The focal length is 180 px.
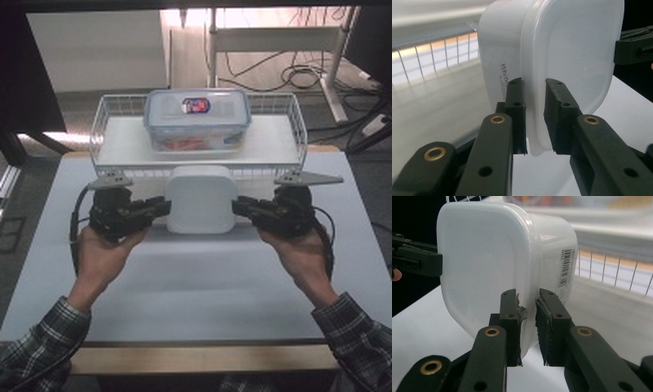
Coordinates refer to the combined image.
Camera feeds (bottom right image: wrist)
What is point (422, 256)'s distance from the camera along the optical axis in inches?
6.46

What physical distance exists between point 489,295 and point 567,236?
3.10 inches

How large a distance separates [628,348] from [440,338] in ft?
1.126

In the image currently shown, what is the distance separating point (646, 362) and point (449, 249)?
17.3 centimetres

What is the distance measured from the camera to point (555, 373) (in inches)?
10.65

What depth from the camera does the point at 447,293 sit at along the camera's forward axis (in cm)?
20.1

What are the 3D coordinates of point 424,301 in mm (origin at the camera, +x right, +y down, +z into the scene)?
(-278, 20, 483)

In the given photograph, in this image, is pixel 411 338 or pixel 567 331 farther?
pixel 411 338

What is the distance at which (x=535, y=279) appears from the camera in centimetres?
10.3

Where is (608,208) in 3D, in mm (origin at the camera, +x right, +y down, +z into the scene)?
(77, -77, 163)

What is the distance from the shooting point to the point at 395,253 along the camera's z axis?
164 mm

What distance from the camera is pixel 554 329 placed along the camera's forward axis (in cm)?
7.6

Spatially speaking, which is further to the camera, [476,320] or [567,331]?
[476,320]

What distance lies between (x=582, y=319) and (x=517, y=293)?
0.230 m

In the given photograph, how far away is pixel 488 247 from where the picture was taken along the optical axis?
130 mm

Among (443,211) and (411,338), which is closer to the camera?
(443,211)

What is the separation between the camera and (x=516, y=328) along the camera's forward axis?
0.244ft
